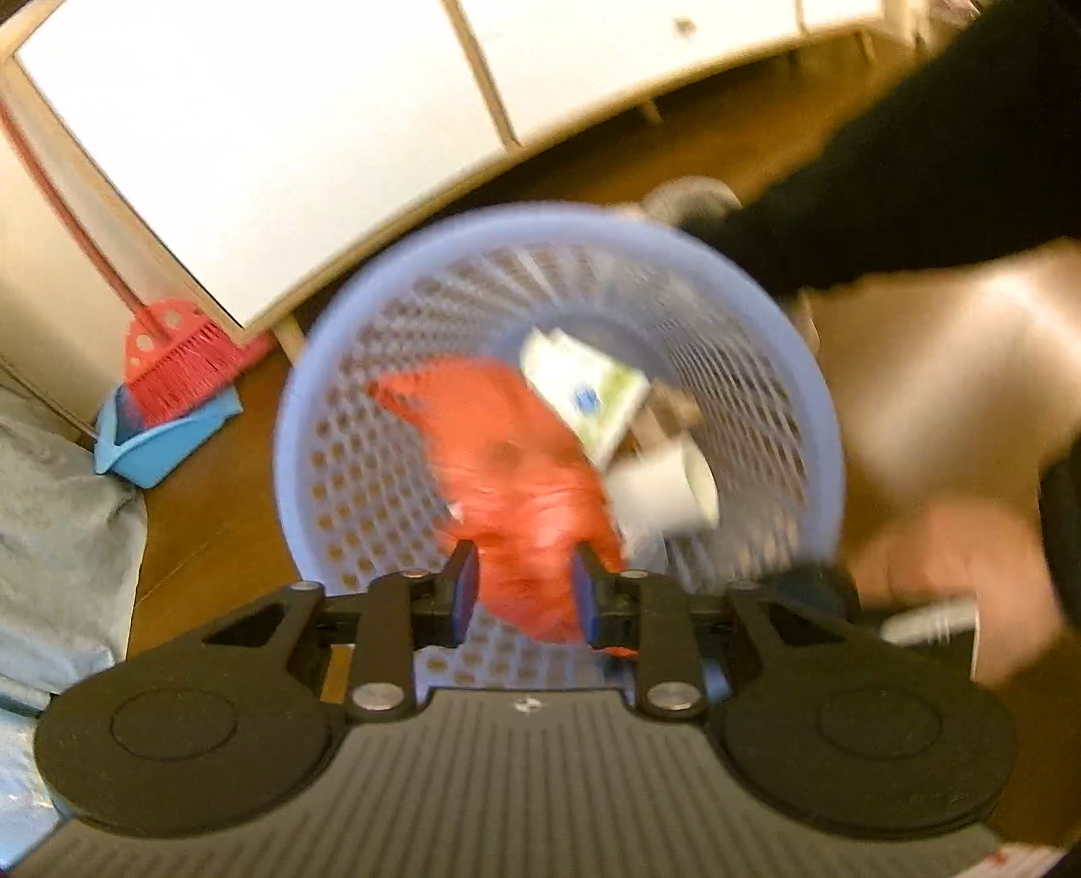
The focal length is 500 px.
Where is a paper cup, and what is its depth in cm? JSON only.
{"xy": [662, 492], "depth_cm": 28.0}
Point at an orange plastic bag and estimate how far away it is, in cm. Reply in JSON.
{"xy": [512, 501], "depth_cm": 14.8}
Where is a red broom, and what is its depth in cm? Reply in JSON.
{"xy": [182, 358], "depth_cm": 59.5}
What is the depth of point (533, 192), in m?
0.676
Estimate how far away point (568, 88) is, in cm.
51.9
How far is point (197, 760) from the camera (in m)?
0.039
